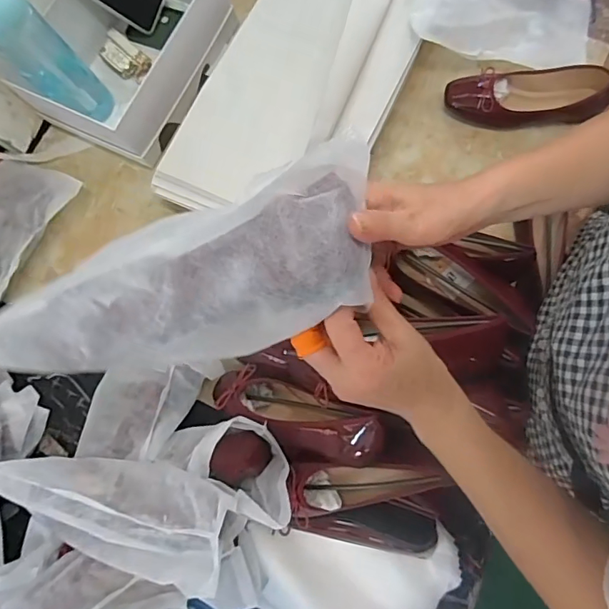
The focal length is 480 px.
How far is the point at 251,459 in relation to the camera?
60.0 cm

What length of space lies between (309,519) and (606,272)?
0.469 m

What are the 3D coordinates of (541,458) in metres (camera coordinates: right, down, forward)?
(0.277, 0.177, 0.542)

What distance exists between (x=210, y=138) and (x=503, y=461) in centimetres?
60.8

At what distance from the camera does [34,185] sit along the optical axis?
762mm

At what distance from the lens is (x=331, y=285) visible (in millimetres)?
289

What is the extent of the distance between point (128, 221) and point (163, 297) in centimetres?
52.5

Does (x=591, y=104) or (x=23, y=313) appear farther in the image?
(x=591, y=104)

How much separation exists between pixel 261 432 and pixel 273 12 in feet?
2.036

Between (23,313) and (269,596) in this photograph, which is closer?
(23,313)

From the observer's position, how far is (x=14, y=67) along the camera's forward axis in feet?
2.186

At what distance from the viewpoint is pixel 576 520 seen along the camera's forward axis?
0.336m

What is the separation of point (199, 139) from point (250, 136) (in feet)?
0.257

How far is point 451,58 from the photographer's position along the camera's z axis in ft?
2.452

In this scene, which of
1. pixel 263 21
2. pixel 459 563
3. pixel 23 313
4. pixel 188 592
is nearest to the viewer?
pixel 23 313

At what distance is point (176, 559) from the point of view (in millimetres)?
529

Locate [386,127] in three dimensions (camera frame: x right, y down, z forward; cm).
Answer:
(13.7, -29.3, 75.4)

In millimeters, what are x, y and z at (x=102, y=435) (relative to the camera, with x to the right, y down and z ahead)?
(-261, 169, 679)

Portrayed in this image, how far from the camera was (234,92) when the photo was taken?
73.4 cm

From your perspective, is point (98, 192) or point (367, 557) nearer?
point (367, 557)

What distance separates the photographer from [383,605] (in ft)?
2.118

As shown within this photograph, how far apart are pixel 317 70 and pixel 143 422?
583 mm

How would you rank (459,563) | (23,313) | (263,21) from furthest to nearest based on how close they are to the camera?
(263,21) > (459,563) > (23,313)
